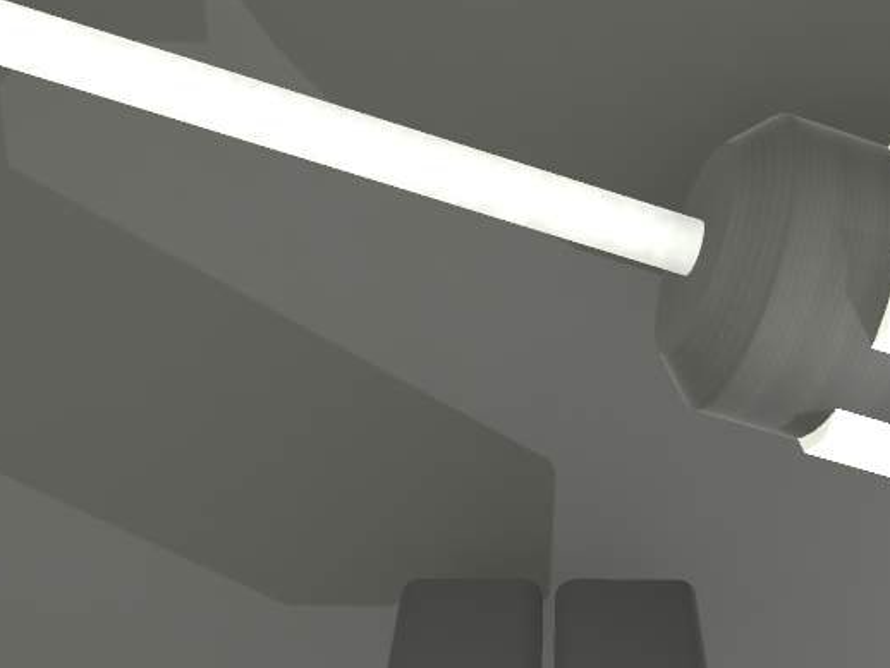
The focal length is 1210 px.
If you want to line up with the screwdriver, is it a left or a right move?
right
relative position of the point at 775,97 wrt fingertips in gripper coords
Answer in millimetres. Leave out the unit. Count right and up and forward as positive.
+17, +46, +6
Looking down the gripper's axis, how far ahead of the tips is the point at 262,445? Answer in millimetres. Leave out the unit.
7
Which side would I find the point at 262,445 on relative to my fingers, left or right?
left
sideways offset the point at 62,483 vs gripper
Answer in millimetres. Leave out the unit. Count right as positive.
-40
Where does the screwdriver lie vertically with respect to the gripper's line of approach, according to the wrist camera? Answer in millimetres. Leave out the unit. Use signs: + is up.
+39
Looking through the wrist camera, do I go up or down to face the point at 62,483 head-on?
up
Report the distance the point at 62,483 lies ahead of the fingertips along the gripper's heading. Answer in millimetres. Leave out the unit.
7
